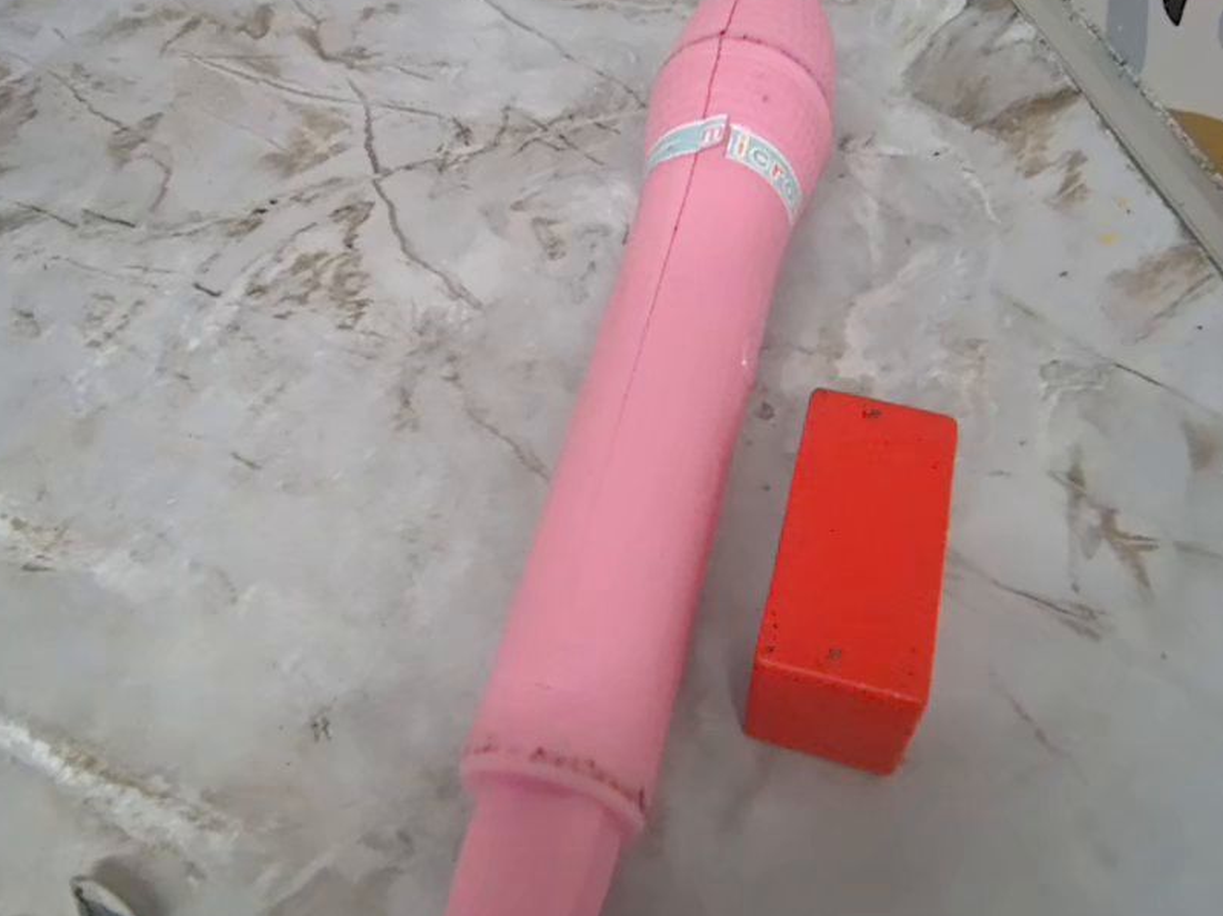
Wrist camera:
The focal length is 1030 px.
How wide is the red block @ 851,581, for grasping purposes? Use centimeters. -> 2.8
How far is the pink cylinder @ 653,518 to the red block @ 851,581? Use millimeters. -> 35
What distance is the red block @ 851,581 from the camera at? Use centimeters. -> 17.6
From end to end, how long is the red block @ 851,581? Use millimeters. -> 62
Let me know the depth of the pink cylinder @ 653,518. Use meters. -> 0.179
